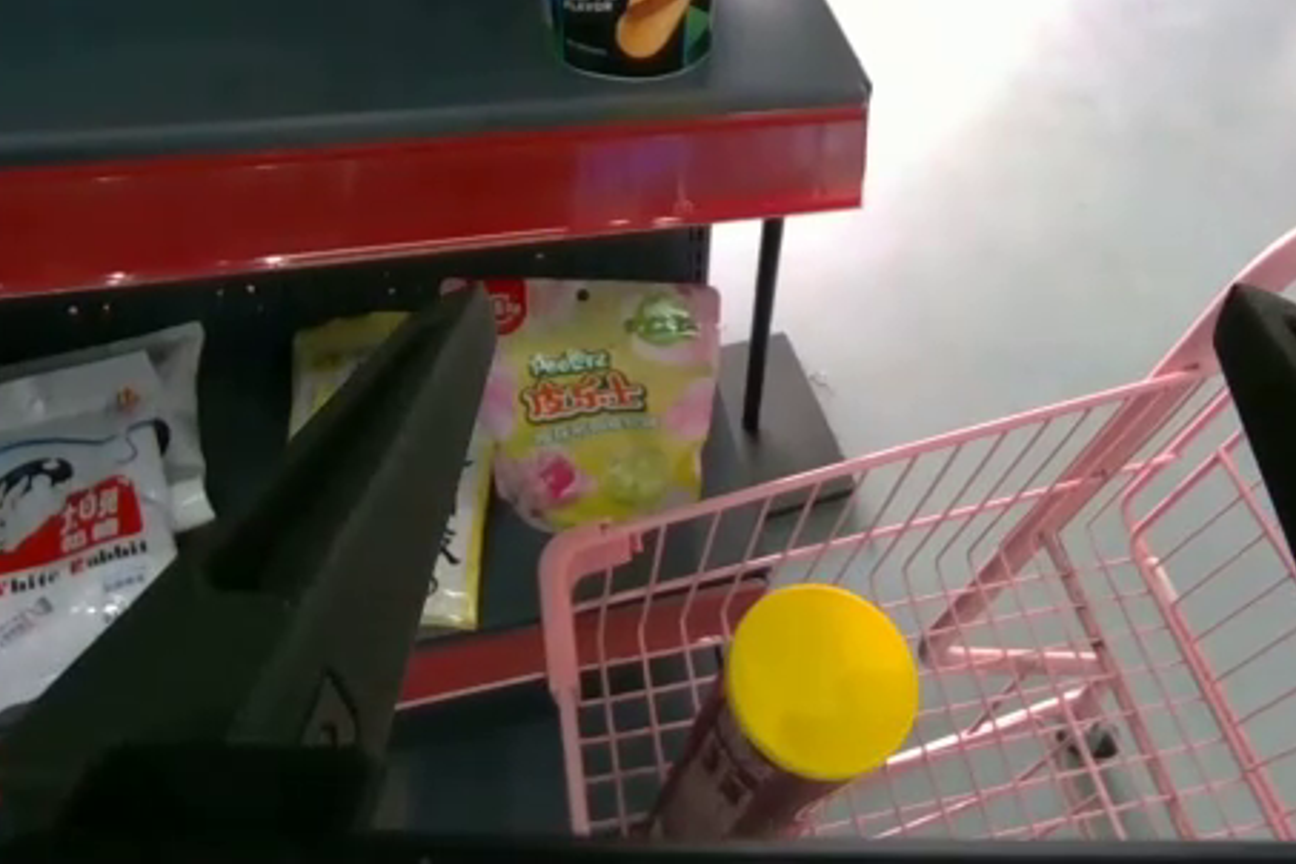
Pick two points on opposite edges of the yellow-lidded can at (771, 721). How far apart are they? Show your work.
Actual size: about 5.8 cm
Opposite edges: (714, 695), (873, 768)
Size in pixels = sqrt((873 - 714)^2 + (768 - 695)^2) = 175 px
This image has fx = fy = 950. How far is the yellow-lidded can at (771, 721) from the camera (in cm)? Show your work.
Depth = focal length * actual size / size in pixels = 950 * 5.8 / 175 = 31.5 cm
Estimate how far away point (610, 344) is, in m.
0.572
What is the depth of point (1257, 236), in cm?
177.6
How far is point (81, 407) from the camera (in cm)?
64.6
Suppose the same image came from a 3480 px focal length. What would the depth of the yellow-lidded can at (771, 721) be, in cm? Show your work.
Depth = focal length * actual size / size in pixels = 3480 * 5.8 / 175 = 115.3 cm
